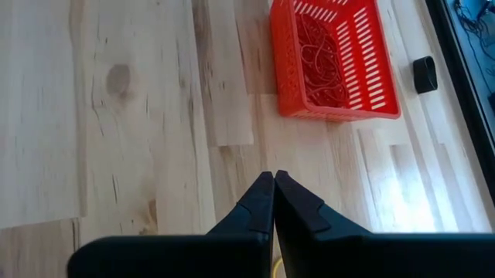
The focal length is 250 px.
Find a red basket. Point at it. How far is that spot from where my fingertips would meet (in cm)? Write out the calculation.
Where the fingertips would meet: at (277, 182), depth ≈ 10.9 cm
Red basket: at (363, 77), depth ≈ 27.1 cm
Forward = object depth − fingertip depth = 27.1 − 10.9 = 16.2 cm
Right of the fingertips ≈ 11.0 cm
Down from the fingertips ≈ -8.6 cm
Total distance = √(forward² + right² + down²) = √(16.2² + 11.0² + (-8.6)²) = 21.4 cm
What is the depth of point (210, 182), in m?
0.208
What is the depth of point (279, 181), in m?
0.090
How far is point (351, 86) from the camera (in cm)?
28.4
